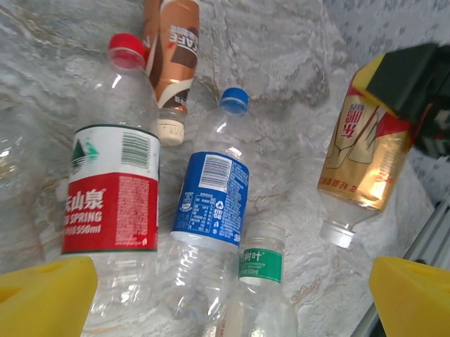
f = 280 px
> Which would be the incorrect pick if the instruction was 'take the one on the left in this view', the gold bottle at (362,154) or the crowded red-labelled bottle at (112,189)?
the gold bottle
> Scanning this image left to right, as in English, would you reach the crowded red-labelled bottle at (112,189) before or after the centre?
before
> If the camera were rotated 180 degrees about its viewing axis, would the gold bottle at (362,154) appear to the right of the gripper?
no
